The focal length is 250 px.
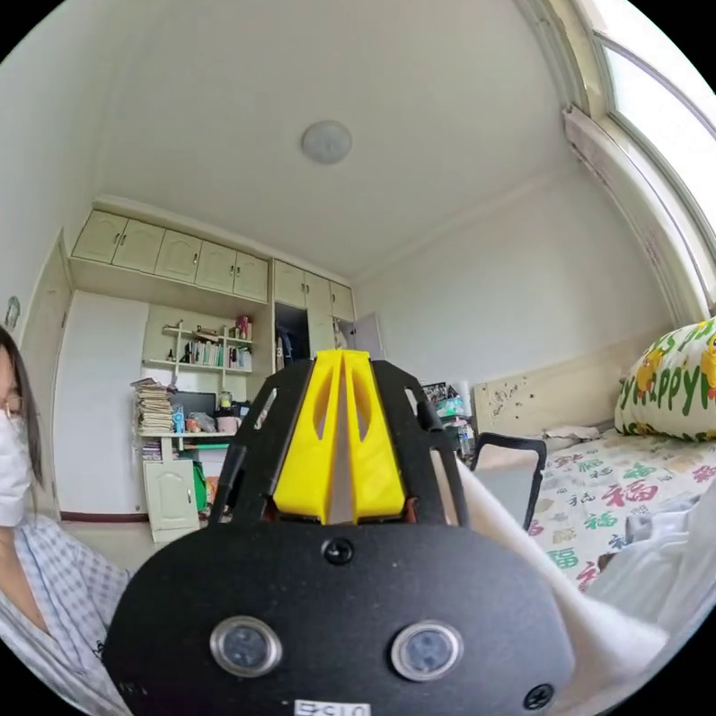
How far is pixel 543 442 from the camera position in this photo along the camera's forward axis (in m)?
1.447

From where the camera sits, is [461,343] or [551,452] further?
[461,343]

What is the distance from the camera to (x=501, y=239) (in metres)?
2.338

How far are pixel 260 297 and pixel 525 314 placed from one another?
2841 millimetres

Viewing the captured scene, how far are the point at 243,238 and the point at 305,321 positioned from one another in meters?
1.301

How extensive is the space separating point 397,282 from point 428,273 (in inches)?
18.77

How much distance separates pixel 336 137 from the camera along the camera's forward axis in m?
1.667

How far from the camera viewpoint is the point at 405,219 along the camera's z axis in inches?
107.43

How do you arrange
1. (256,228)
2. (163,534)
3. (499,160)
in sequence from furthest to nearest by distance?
(256,228) > (499,160) > (163,534)

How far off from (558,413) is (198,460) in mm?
3231

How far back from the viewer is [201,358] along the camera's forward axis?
246.9 centimetres

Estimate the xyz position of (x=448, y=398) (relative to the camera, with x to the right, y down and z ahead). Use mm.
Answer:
(933, 412, 2504)

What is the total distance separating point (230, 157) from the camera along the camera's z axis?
1706mm

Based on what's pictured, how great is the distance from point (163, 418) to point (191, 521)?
0.912 m

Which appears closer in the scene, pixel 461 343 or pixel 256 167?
pixel 256 167

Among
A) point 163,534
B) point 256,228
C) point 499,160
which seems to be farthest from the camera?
point 256,228

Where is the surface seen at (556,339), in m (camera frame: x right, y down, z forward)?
(1.818, -0.165, 1.920)

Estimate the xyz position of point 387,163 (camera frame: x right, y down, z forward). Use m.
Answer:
(0.309, -1.838, 1.987)

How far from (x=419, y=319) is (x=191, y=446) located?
275.6cm

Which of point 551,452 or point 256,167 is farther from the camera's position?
point 256,167

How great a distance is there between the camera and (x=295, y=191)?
2225 mm

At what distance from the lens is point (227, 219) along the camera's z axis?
239.6cm

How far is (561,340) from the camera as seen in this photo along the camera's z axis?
1.886m
